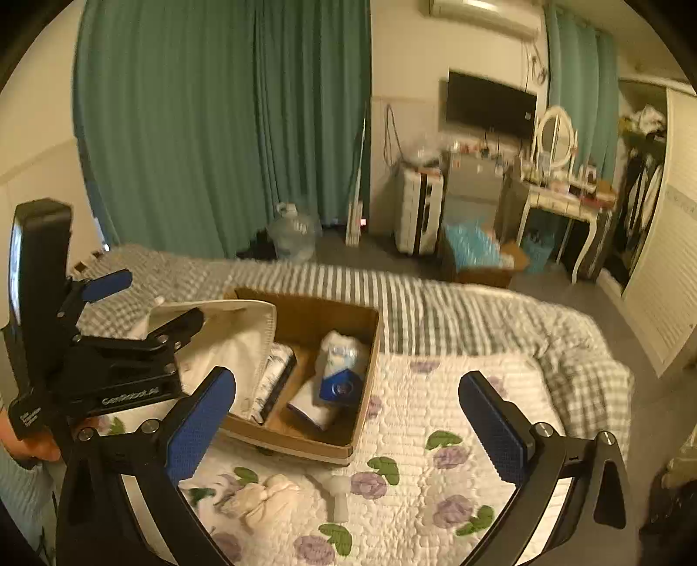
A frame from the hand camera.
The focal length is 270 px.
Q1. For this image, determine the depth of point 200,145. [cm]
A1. I'd estimate 124.1 cm.

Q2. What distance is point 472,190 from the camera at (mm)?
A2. Roughly 1549 mm from the viewpoint.

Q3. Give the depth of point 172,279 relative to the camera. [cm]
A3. Around 57.9 cm.

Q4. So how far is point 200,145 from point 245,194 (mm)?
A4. Roughly 641 mm in a straight line.

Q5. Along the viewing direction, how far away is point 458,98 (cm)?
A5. About 143.1 cm.

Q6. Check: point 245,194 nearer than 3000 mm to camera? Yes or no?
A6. Yes.

